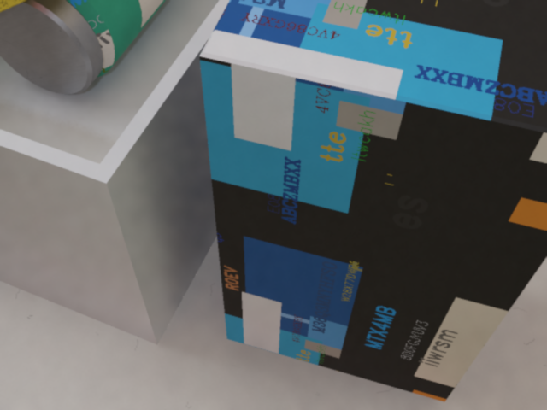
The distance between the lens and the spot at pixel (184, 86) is 22.7 cm.
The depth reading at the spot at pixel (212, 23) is 23.8 cm.
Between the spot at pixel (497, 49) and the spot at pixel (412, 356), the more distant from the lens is the spot at pixel (412, 356).
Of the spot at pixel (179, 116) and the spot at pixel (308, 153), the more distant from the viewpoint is the spot at pixel (179, 116).
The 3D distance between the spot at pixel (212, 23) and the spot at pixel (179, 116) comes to 3.8 cm.
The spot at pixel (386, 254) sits 20.3 cm from the camera.
